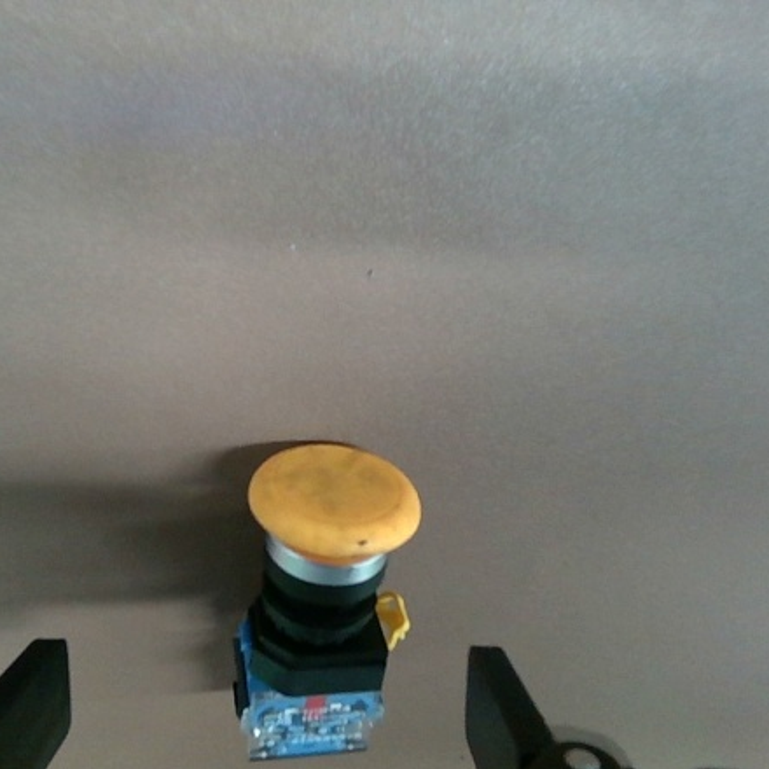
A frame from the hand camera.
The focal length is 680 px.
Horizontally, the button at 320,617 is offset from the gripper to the right.
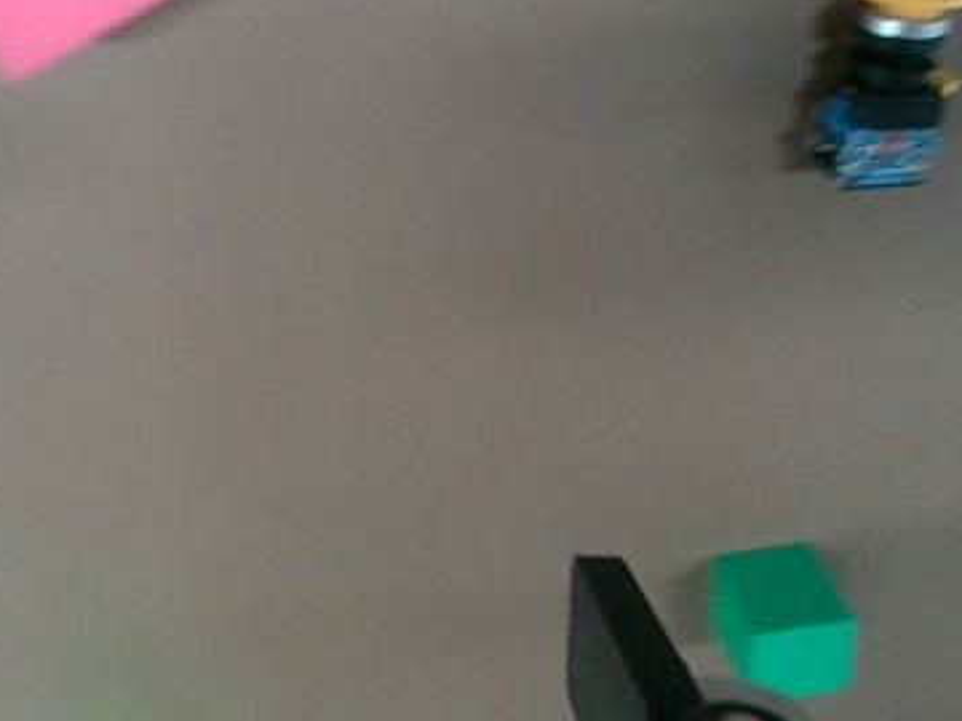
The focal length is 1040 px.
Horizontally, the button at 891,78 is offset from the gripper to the right.
